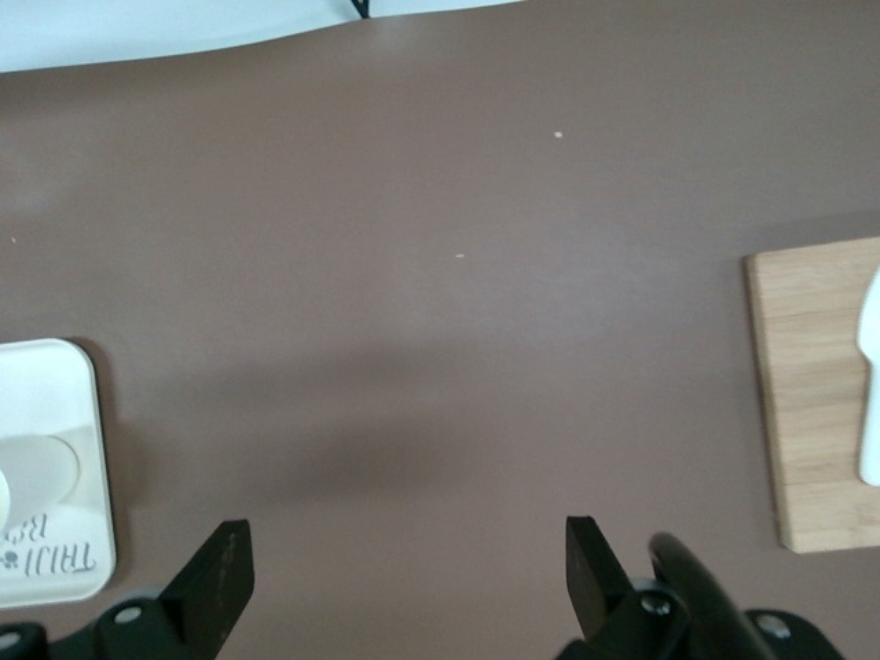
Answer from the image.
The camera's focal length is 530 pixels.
Operator: For the fingers to point straight at the wooden cutting board at (807, 292), how much horizontal and vertical travel is needed, in cm? Format: JSON Use signs: + is left and up.
Robot: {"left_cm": -29.7, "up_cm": 6.2}
Operator: How far does the wooden cutting board at (807, 292) lie from the point of view of this shot, in cm? Format: JSON
Robot: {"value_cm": 41.0}
Operator: What is the fingertip distance to the white cup at (37, 464), in cm? Format: JSON
Robot: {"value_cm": 38.8}
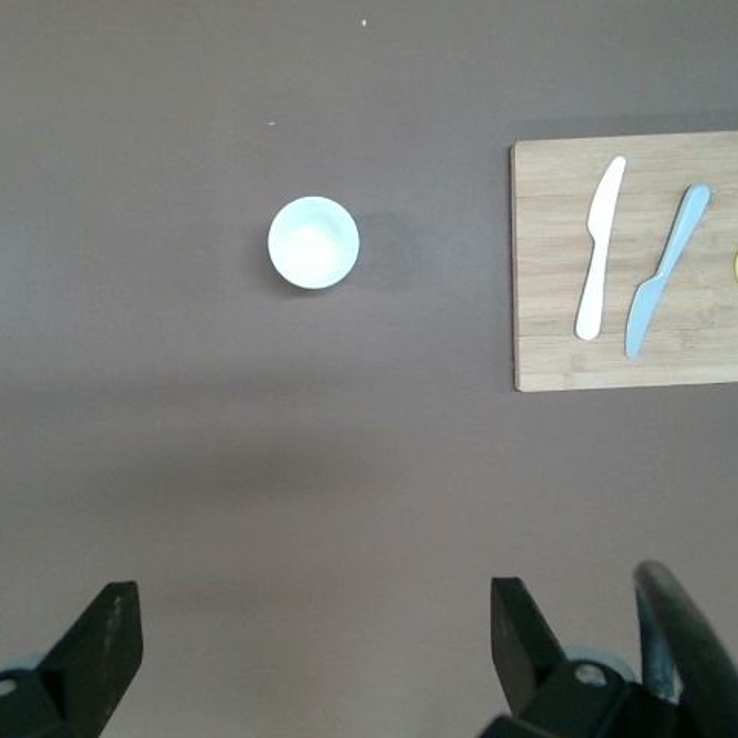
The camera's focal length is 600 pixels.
Operator: For the fingers to point straight at the white cup at (314, 239), how much horizontal and vertical travel is needed, in cm? Format: JSON Positive means left and up.
Robot: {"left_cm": 2.3, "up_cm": 13.8}
Operator: How far does the white cup at (314, 239) lie from the point of view of this shot, in cm? Format: JSON
Robot: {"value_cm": 56.5}
